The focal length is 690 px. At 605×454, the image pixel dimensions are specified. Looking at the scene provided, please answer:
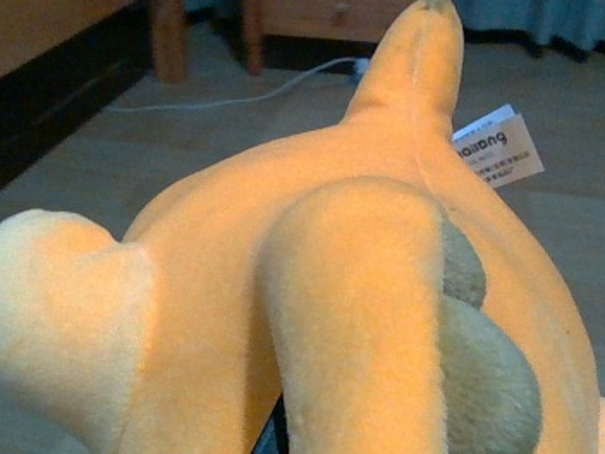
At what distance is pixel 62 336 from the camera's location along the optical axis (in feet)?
0.433

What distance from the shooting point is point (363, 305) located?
69 millimetres

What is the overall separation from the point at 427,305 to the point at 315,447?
0.018m

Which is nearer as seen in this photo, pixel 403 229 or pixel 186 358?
pixel 403 229

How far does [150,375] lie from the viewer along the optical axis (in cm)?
12.6

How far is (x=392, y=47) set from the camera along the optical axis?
0.736 ft

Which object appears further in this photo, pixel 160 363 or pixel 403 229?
pixel 160 363

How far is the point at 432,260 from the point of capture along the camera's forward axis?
7.3cm

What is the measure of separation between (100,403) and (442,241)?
8.2 centimetres

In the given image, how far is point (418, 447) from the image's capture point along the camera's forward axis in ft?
0.208

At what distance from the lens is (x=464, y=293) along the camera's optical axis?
0.078m

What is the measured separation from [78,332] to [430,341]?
0.282ft

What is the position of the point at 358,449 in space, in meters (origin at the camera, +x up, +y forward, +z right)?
(-0.021, 0.064, 0.005)

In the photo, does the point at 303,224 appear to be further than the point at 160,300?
No

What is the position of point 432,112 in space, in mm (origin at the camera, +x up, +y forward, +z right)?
(34, 201, 38)

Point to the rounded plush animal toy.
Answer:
(255,286)

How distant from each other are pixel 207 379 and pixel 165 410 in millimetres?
11

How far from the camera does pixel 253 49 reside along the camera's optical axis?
1.609 metres
